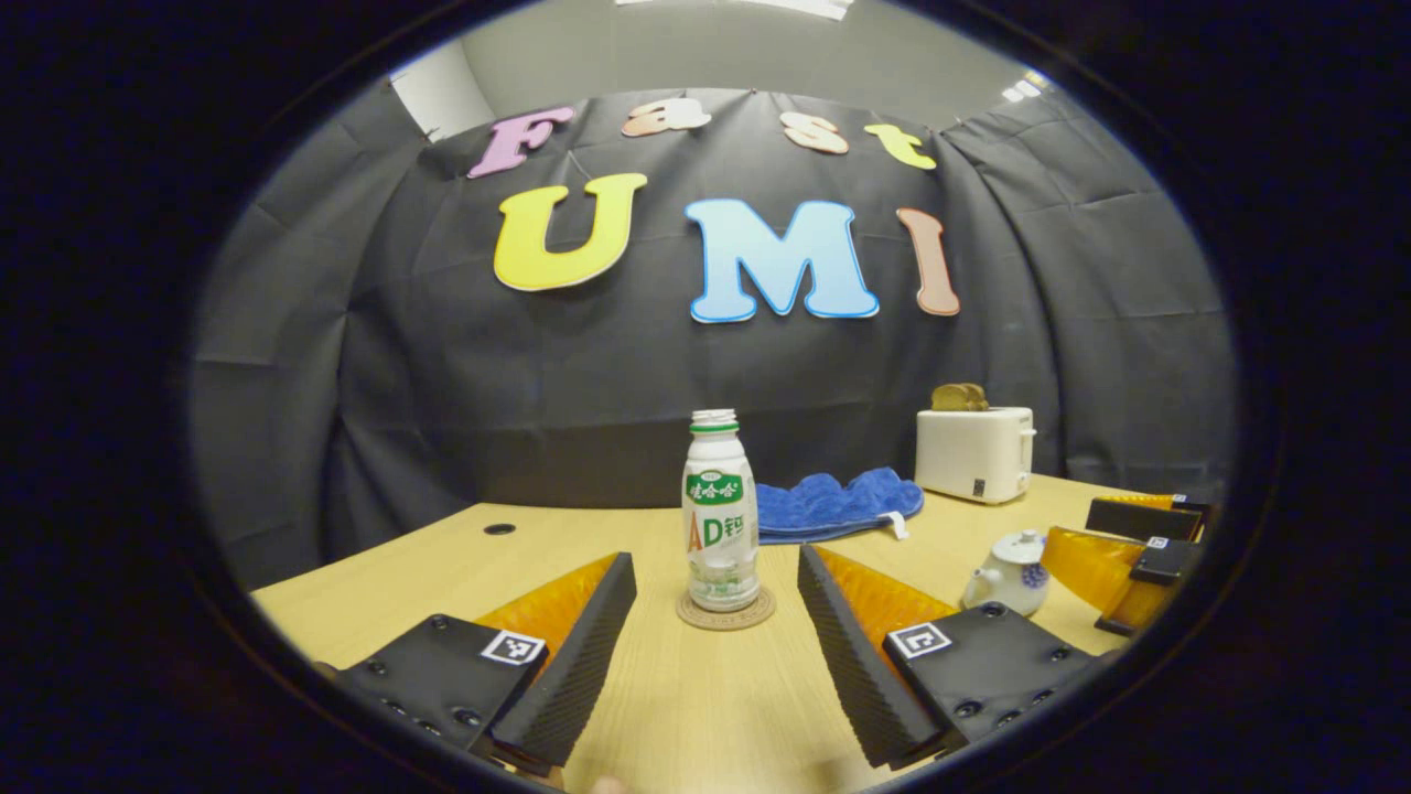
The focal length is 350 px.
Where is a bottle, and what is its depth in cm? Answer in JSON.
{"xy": [722, 517], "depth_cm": 23.5}
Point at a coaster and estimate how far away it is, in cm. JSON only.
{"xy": [726, 621], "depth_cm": 24.0}
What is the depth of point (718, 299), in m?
0.56
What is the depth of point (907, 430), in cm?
58.8
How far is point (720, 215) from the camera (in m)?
0.56
